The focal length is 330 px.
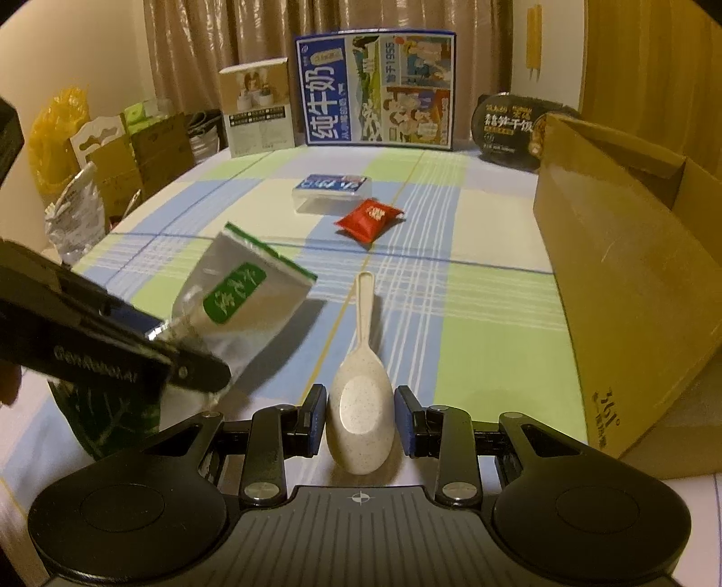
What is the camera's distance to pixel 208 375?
15.7 cm

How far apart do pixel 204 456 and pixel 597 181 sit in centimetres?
24.6

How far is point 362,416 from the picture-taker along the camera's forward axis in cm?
12.9

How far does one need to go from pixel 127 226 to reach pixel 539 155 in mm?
648

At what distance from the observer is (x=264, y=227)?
360mm

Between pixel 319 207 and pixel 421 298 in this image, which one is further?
pixel 319 207

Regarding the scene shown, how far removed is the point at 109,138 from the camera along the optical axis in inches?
40.81

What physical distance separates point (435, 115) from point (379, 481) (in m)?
0.551

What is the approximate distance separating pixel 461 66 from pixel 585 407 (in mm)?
1376

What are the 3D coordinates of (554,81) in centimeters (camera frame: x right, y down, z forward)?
(48.5, -56.8, 58.5)

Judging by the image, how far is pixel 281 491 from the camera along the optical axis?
0.188 ft

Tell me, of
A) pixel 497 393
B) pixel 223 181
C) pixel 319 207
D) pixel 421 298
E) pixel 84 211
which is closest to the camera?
pixel 497 393

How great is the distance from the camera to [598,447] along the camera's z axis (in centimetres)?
13.8

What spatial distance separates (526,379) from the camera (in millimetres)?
195

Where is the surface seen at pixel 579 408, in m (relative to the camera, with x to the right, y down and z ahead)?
(0.138, 0.061, 0.173)

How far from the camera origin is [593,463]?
56 mm

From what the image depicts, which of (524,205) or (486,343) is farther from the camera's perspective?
(524,205)

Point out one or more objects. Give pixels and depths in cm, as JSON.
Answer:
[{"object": "black instant rice bowl", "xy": [510, 129], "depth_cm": 44.3}, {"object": "milk carton box", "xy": [377, 88], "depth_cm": 48.2}, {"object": "cream spoon", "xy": [359, 411], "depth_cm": 13.0}, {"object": "white product box", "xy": [257, 106], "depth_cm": 51.9}]
